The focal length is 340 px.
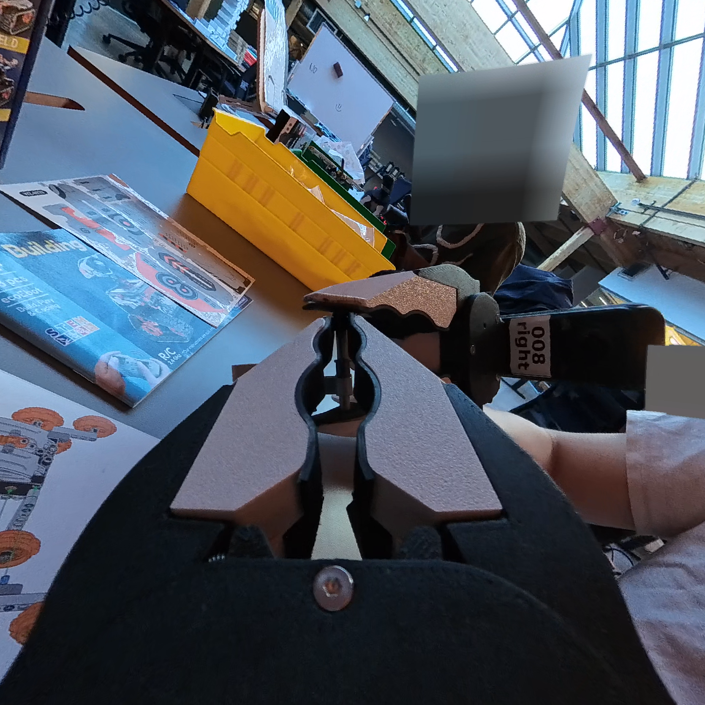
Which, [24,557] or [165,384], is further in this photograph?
[165,384]

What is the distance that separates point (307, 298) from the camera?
0.452ft

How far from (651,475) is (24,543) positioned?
16.88 inches

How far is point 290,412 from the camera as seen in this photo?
86mm

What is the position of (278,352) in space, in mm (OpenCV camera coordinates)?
(-24, 0, 108)

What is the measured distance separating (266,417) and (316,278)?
404mm

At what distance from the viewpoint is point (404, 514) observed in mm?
67

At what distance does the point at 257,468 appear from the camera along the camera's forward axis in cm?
7.2

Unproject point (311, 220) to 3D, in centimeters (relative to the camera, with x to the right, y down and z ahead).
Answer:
(-5.2, -16.7, 42.8)

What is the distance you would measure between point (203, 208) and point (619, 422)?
183.1 centimetres

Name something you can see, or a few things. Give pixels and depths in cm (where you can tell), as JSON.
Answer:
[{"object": "sticker sheet", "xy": [135, 230], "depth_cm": 28.9}, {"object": "blue booklet", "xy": [47, 296], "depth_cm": 18.4}, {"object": "instruction sheet", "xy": [4, 494], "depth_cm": 12.2}, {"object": "thin dark axle", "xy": [344, 362]}, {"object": "yellow bin", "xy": [280, 213], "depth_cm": 42.7}]

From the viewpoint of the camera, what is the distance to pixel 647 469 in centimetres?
31.3

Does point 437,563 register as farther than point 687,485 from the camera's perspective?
No

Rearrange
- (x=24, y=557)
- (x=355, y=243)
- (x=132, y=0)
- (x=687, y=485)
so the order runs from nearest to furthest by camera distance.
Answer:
(x=24, y=557)
(x=687, y=485)
(x=355, y=243)
(x=132, y=0)

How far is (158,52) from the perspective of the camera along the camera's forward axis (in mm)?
3296

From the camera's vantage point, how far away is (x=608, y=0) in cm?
501.4

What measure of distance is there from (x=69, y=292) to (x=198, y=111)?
890 millimetres

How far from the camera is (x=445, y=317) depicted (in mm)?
195
